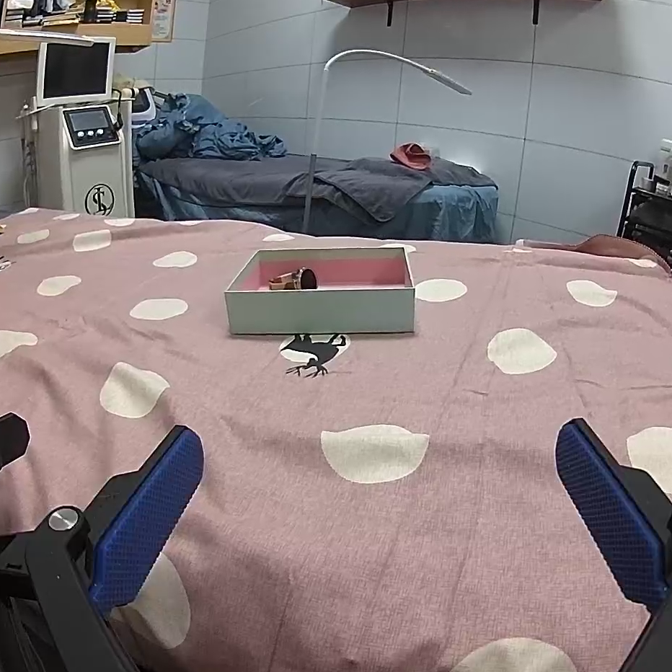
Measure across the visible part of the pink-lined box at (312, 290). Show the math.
True span ≈ 19.2 cm
Opposite edges: (225, 291), (413, 289)
Apparent span = √((413 - 225)² + (291 - 289)²) = 188 px
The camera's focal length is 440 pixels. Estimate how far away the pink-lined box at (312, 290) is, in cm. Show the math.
Distance from the camera = focal length × true span / apparent span = 440 × 19.2 / 188 = 44.9 cm
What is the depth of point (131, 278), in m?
0.554
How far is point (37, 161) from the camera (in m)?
1.241
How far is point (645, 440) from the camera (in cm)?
25.9
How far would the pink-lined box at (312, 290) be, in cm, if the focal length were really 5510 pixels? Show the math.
Distance from the camera = focal length × true span / apparent span = 5510 × 19.2 / 188 = 562.7 cm
